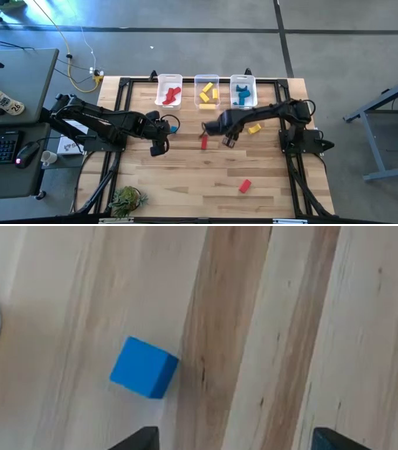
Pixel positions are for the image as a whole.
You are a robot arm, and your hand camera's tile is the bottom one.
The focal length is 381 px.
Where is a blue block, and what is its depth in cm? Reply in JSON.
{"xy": [143, 367], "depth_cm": 23.4}
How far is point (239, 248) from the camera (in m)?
0.261
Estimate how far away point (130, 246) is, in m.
0.272
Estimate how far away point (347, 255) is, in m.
0.251
